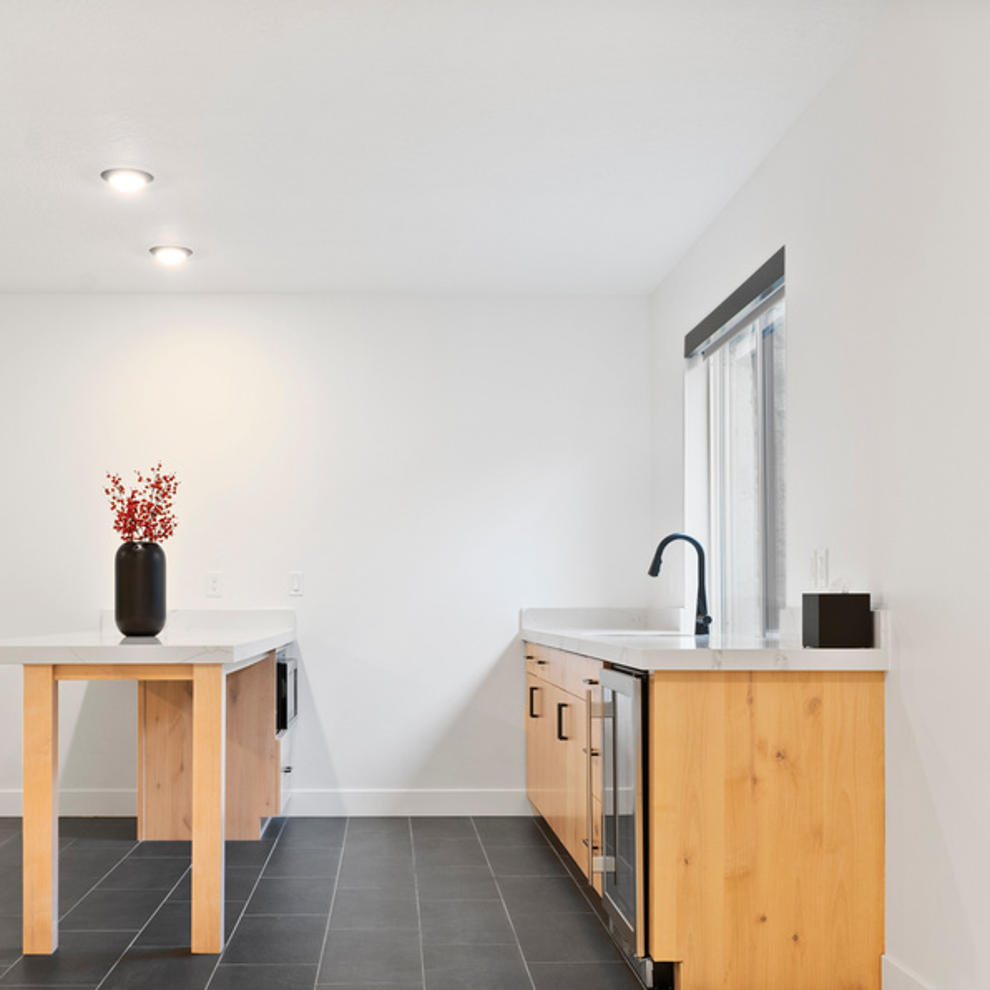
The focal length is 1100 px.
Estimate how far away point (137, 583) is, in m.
3.424
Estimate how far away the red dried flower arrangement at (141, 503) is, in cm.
359.0
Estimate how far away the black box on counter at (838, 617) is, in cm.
256.4
